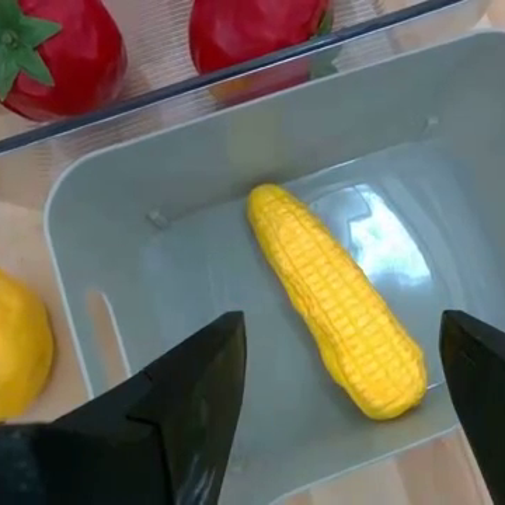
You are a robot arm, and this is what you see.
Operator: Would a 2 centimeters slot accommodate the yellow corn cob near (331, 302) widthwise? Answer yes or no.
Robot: no
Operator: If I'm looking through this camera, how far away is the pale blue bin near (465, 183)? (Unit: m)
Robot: ~0.237 meters
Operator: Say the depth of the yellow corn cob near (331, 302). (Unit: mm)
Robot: ~195 millimeters
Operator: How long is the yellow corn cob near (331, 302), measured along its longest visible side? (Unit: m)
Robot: ~0.121 meters
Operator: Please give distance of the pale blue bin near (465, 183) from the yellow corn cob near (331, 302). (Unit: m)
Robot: ~0.102 meters
